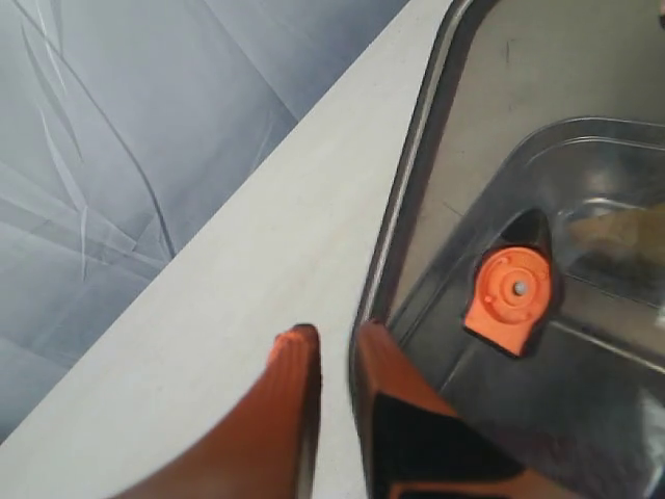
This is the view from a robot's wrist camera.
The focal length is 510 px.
1. the depth at the point at <630, 156>? Answer in centimeters.
27.9 cm, roughly.
2. What is the distance between the camera and the dark lid at <582, 207>? Answer in centimeters.
I'd say 30.7 cm.
3. Distance of the point at <380, 356> from the lens? Answer in centimeters.
That's 9.8 cm.
4. How far from the camera would you say the point at <323, 84> is? Answer in centimeters.
65.2 cm from the camera.
5. Answer this for the image: the point at <568, 158> closer to the camera than the point at <147, 183>?
Yes
6. Distance from camera to the point at <454, 460>: does it exceed 14 cm?
No
7. Tell me how far into the scene the point at <175, 471> sits, measured from the camera. Answer in centimeters.
Close to 6.4 cm.
